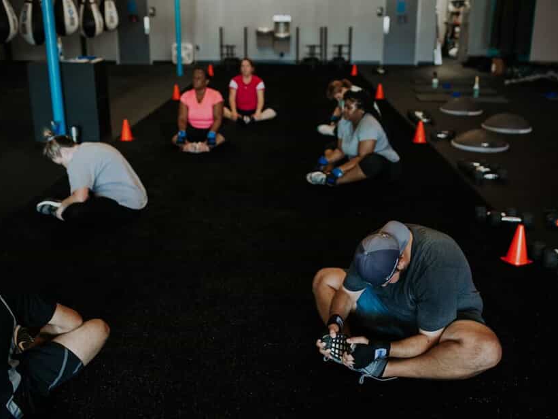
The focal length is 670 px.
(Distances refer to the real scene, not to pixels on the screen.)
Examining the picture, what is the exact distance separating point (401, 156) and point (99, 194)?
357cm

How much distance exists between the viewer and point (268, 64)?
17453mm

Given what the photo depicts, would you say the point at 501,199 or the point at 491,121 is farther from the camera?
the point at 491,121

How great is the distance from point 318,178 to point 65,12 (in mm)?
5888

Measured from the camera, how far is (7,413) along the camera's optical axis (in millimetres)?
2227

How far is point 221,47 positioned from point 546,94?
28.3ft

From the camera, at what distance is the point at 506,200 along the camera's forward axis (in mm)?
5436

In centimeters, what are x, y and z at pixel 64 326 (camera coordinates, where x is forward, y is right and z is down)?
(257, -83, 45)

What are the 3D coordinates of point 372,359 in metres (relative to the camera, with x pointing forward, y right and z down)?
(2.60, 0.36, 0.58)

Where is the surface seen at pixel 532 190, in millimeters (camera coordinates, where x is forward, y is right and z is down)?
(5726, 2177, -161)

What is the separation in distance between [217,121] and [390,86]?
23.0 feet

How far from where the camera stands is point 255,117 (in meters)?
8.96

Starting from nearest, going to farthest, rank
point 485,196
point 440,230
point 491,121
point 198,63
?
point 440,230 → point 485,196 → point 491,121 → point 198,63

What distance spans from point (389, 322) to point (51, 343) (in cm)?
135

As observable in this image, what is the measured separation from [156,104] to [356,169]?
5646mm

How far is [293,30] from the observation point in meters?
17.7

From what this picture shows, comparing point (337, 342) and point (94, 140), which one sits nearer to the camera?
point (337, 342)

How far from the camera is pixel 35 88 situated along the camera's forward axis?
23.6ft

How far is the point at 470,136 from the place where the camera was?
24.5ft

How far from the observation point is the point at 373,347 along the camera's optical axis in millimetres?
2590

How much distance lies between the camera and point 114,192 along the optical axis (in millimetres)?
4647

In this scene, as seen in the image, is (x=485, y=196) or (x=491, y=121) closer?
(x=485, y=196)

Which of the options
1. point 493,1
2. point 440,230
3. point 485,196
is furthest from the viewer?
point 493,1
